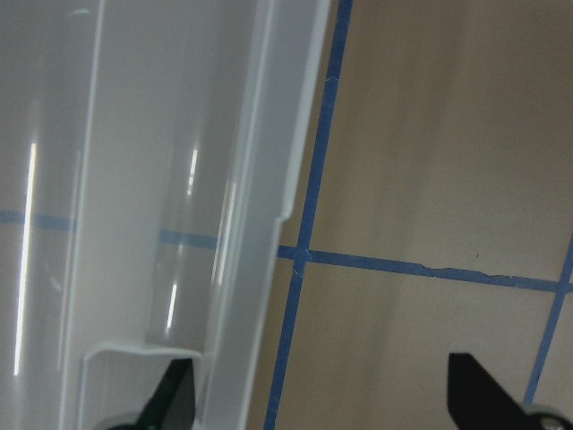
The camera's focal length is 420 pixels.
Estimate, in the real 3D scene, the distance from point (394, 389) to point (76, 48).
0.366m
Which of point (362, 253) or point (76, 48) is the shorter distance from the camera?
Point (76, 48)
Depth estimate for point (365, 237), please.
0.335m
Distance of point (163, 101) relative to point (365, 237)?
0.185m
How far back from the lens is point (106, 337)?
0.325m
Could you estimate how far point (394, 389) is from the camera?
0.366m
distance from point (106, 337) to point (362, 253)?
0.212m
